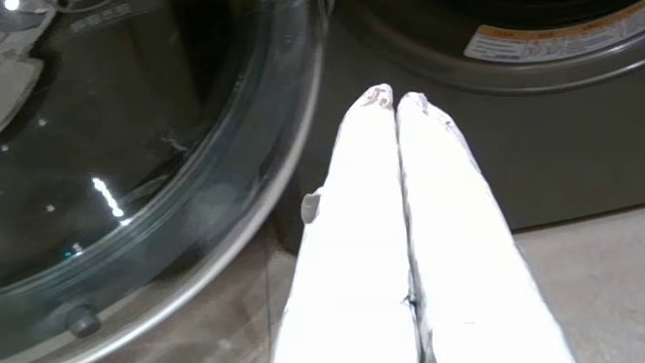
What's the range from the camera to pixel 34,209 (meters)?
About 0.474m.
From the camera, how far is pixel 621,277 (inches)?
About 33.2in.
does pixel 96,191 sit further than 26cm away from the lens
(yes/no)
Yes.
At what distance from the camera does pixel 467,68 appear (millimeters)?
About 662mm.
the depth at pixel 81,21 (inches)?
About 16.3in.
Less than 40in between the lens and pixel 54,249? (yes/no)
Yes.
